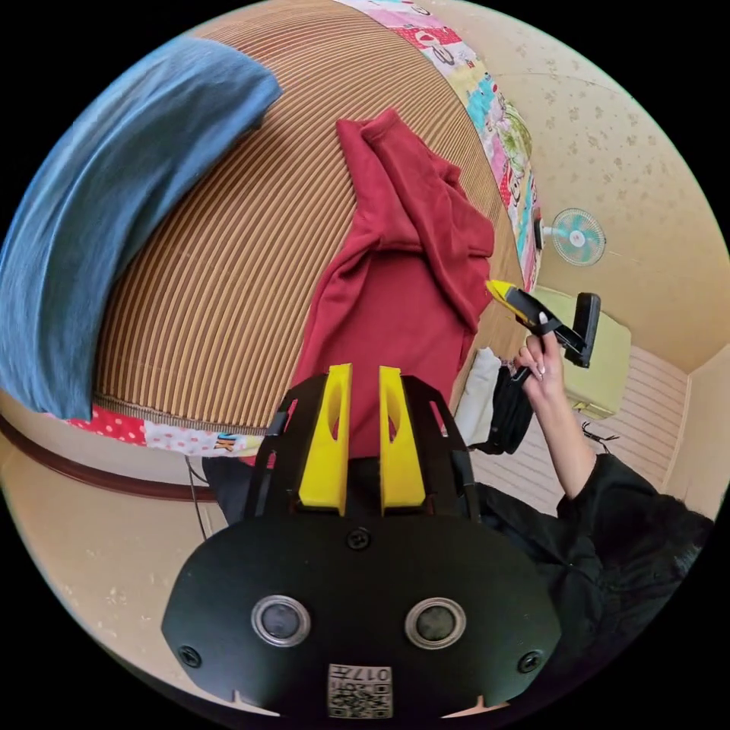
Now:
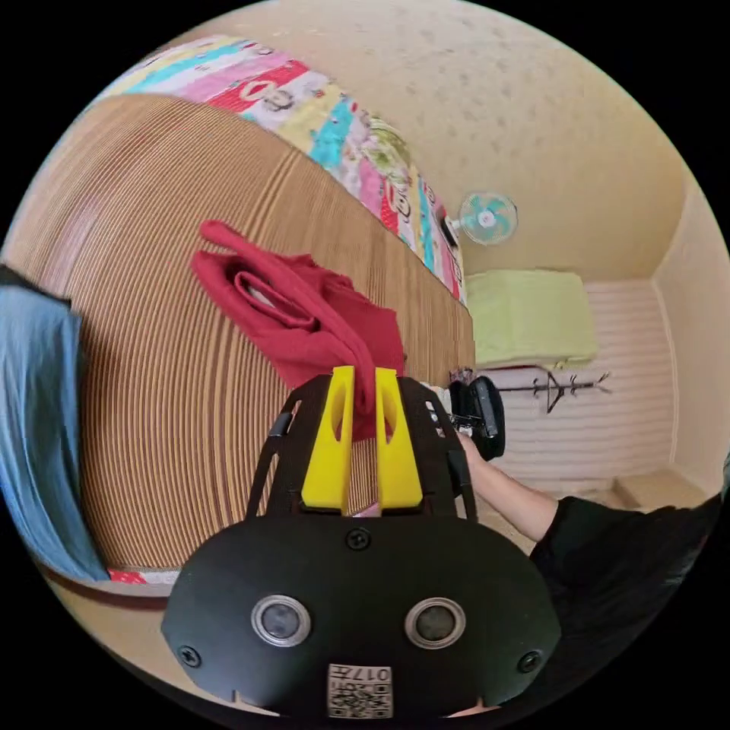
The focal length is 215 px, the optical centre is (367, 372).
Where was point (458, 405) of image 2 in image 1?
[500, 388]
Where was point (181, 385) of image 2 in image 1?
[332, 216]
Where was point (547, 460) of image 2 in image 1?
[532, 487]
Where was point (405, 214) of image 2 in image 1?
[515, 198]
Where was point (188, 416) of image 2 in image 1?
[326, 248]
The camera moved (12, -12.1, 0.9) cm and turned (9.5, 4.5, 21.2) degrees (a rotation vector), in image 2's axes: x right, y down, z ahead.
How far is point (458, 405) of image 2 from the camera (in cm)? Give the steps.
Match in image 1: (500, 388)
Lens distortion: too large to triangulate
Estimated depth ≈ 76.9 cm
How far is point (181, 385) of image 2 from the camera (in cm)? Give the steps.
Match in image 1: (332, 216)
Lens distortion: too large to triangulate
Estimated depth ≈ 20.2 cm
